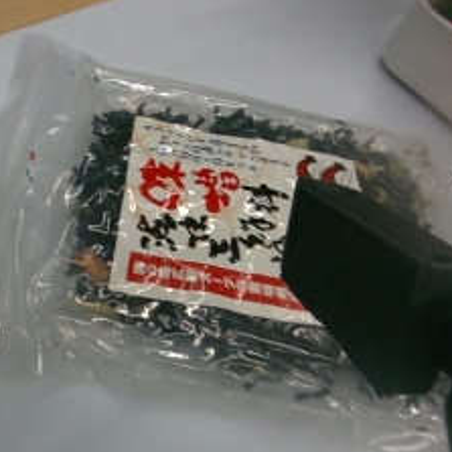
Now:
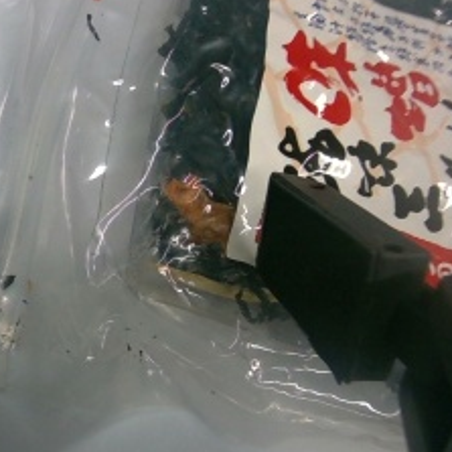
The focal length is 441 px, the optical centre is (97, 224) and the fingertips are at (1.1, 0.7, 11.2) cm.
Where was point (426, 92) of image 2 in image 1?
[231, 182]
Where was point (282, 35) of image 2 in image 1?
[139, 163]
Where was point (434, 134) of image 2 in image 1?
[235, 207]
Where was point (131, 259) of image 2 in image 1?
[53, 296]
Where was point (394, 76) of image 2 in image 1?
[210, 175]
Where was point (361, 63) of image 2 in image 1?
[189, 171]
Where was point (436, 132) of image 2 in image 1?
[237, 205]
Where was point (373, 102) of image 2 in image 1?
[196, 193]
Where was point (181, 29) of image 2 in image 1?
[81, 168]
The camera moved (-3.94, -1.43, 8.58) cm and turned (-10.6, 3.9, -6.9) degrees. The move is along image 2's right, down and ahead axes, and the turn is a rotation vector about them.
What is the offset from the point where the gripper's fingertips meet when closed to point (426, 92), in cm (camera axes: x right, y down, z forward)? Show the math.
Same point in image 1: (231, 182)
Lens distortion: small
With the camera's turn undone = (231, 182) rotated by (10.6, -3.9, 6.9) degrees = (212, 114)
Disparity in x = 212 − 426 = -214 px
Pixels from centre = 212 − 97 = 115 px
Depth = (focal length × move right − pixels from centre × move ahead) / disparity = (441 × (-3.94) − 115 × 8.58) / (-214) = (-1737.54 − 986.7) / (-214) = -2724.24 / (-214) = 12.7 cm
Right of the camera ≈ 9.6 cm
Down from the camera ≈ -3.9 cm
Offset = (right, down, depth) − fingertips = (9.6, -3.9, 12.7) − (1.1, 0.7, 11.2) = (8.5, -4.6, 1.5) cm
Between the fingers? no
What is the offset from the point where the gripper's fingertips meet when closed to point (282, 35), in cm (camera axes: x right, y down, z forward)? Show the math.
Same point in image 1: (139, 163)
Lens distortion: small
With the camera's turn undone = (139, 163) rotated by (10.6, -3.9, 6.9) degrees = (122, 81)
Disparity in x = 122 − 282 = -160 px
Pixels from centre = 122 − 97 = 25 px
Depth = (focal length × move right − pixels from centre × move ahead) / disparity = (441 × (-3.94) − 25 × 8.58) / (-160) = (-1737.54 − 214.5) / (-160) = -1952.04 / (-160) = 12.2 cm
Right of the camera = (x − centre x) × depth / focal length = (282 − 97) × 12.2 / 441 = 5.1 cm
Down from the camera = (y − centre y) × depth / focal length = (35 − 224) × 12.2 / 441 = -5.2 cm
Offset = (right, down, depth) − fingertips = (5.1, -5.2, 12.2) − (1.1, 0.7, 11.2) = (4.0, -5.9, 1.0) cm
Between the fingers? no
